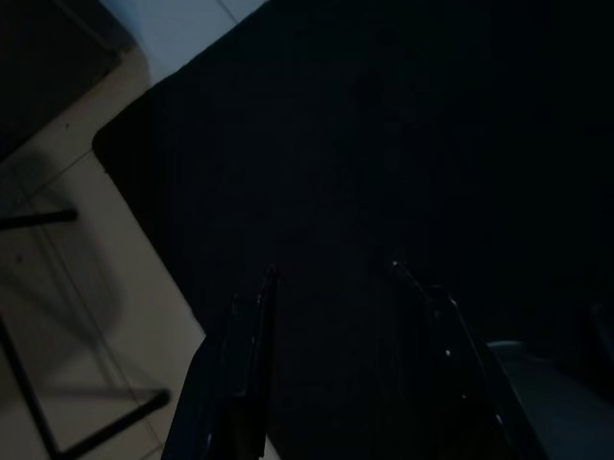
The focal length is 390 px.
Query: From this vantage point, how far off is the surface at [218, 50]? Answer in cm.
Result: The surface at [218, 50] sits about 70.8 cm away.
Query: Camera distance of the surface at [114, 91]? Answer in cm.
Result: Roughly 80.7 cm from the viewpoint.
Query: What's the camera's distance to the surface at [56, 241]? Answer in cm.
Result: Estimated at 82.3 cm.
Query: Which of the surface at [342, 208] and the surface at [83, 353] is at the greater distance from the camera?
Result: The surface at [83, 353] is deeper.
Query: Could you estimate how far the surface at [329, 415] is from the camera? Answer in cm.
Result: Roughly 55.5 cm from the viewpoint.
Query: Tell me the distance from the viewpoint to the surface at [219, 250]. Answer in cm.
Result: Maybe 64.1 cm.
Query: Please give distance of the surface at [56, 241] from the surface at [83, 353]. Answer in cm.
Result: 24.4 cm or so.
